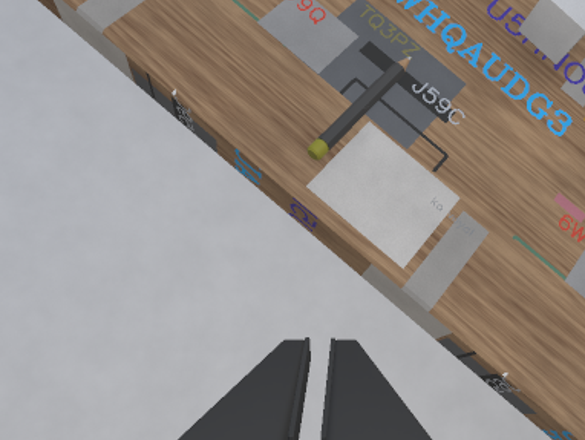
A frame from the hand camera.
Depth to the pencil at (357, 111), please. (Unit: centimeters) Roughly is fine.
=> 28 cm
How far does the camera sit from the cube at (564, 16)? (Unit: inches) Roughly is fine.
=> 11 in
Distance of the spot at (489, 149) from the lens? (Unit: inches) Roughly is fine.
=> 11 in
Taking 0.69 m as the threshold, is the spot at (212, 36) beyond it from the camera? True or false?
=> False
